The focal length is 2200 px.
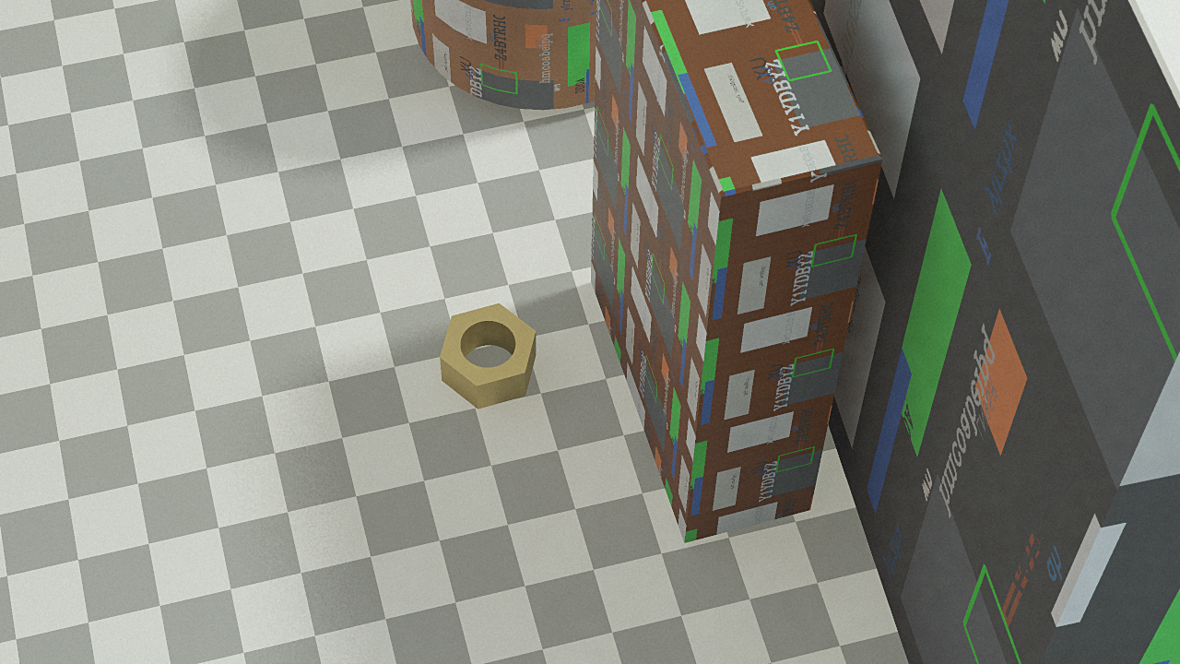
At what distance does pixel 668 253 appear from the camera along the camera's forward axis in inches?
21.92

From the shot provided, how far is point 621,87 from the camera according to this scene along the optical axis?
0.56 m

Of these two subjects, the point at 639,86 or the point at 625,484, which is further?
the point at 625,484

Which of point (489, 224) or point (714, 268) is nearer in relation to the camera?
point (714, 268)

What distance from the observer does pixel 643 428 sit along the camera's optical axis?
0.65 metres

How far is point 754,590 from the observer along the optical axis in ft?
2.05

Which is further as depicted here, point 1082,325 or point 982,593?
point 982,593

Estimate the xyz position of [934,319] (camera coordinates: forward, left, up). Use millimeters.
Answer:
(525, -82, 3)

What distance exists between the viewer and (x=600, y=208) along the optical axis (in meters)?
0.63

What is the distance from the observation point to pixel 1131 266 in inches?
15.64

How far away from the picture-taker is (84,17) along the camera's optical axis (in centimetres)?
73.4

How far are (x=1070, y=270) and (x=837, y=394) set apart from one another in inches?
8.21

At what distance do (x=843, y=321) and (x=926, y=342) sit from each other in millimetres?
25

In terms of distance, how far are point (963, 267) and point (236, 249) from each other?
0.27m

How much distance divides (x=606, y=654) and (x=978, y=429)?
5.96 inches

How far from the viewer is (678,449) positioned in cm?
60.5

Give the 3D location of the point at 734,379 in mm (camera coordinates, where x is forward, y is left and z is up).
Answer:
(559, -37, -12)
